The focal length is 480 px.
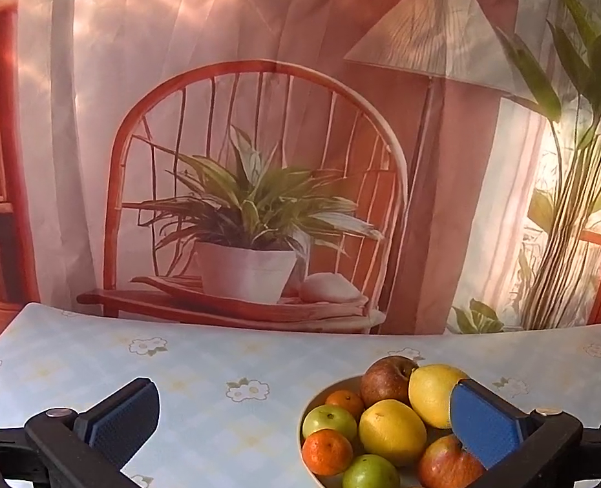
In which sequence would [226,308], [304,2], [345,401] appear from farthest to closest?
[226,308]
[304,2]
[345,401]

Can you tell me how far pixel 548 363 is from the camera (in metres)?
0.571

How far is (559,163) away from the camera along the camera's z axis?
65.4 cm

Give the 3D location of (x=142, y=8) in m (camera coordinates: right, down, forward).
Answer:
(-0.191, -0.289, 0.519)

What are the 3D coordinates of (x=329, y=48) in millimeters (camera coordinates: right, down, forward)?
(36, -240, 560)

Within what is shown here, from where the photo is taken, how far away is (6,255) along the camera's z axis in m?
0.627

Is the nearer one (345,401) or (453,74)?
(345,401)

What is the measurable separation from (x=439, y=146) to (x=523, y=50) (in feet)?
0.613

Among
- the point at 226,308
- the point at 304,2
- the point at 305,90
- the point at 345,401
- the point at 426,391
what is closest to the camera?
the point at 426,391

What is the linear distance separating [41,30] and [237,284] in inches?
17.52

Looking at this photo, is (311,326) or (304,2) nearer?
(304,2)

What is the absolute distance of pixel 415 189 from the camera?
650 mm

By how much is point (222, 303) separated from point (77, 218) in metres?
0.243

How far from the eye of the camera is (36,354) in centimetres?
48.9

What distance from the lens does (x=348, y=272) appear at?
0.688 m

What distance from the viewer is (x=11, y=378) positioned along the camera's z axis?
44.4cm

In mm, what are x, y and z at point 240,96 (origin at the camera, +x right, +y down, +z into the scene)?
(-74, -183, 577)

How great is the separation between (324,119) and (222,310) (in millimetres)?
308

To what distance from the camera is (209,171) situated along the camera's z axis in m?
0.615

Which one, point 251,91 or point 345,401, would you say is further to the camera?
point 251,91

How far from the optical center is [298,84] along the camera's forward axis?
1.891 feet

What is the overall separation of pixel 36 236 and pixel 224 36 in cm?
38.2

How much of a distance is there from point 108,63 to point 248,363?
404 millimetres
